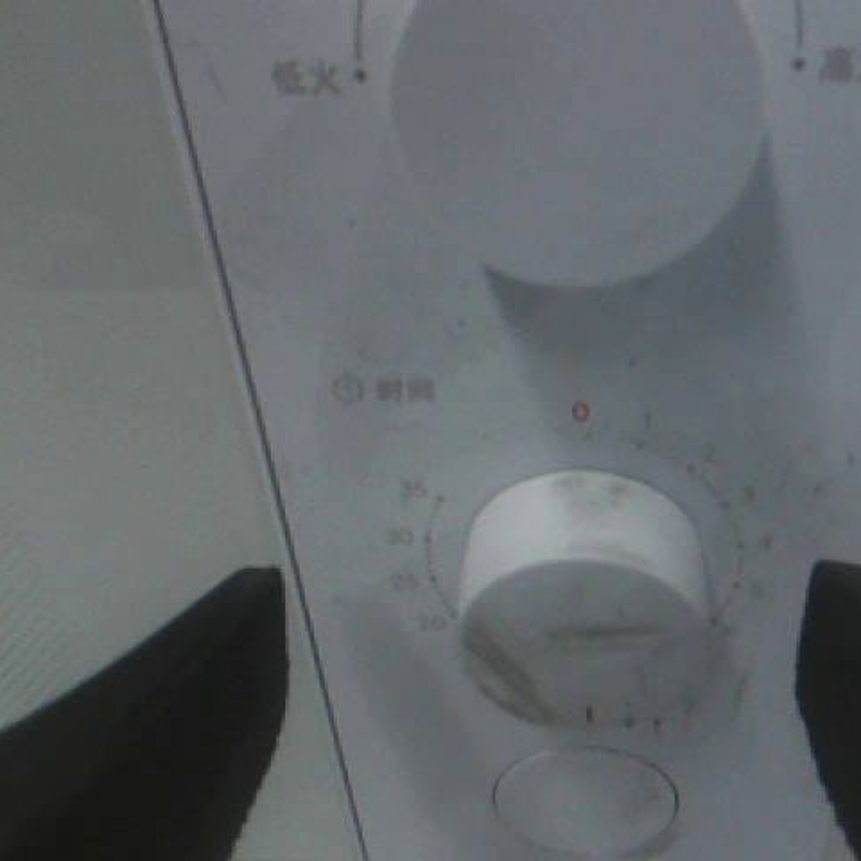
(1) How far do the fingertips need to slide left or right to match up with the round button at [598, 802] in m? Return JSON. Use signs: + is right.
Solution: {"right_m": 0.011}
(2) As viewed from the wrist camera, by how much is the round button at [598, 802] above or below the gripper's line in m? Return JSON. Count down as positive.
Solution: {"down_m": 0.062}
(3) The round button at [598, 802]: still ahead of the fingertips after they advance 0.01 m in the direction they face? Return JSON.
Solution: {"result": true}
